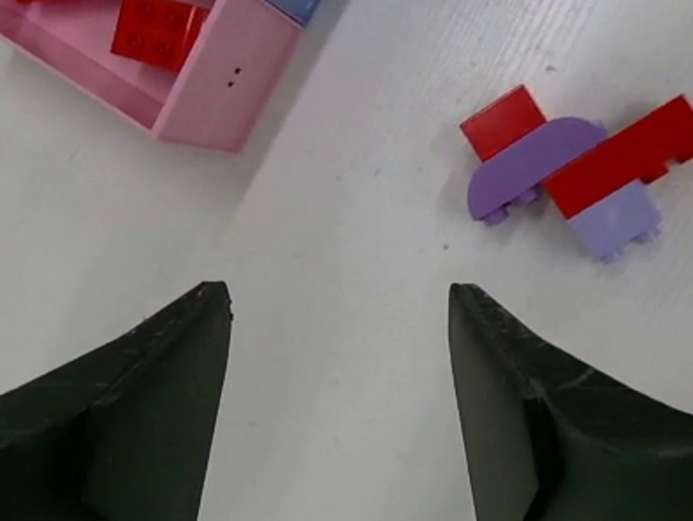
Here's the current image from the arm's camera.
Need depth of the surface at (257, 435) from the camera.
The distance between the lens and the surface at (257, 435) is 36 centimetres.
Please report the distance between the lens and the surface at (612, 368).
From where the picture was taken, the surface at (612, 368) is about 30 centimetres away.
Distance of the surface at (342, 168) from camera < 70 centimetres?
Yes.
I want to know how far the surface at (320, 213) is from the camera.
The range from the camera to the surface at (320, 213) is 34 centimetres.
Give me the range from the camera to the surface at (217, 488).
The distance from the camera to the surface at (217, 488) is 37 centimetres.
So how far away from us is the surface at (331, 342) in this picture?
As far as I can tell, the surface at (331, 342) is 34 centimetres from the camera.
